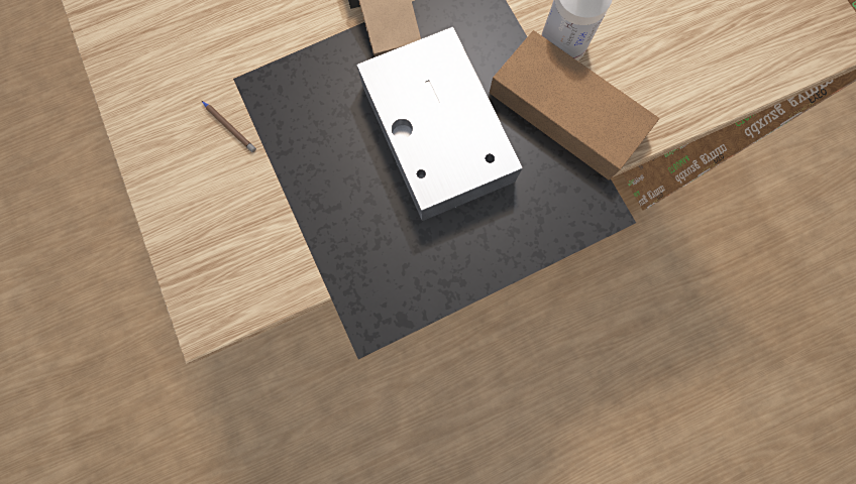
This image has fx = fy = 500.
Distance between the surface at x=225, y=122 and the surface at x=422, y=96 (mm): 283
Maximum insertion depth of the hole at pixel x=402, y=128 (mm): 20
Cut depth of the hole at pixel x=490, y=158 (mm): 27
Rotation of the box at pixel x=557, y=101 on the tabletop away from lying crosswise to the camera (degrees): 39
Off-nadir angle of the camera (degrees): 11
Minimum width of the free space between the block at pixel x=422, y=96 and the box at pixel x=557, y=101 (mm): 23
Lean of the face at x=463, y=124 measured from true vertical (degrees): 90
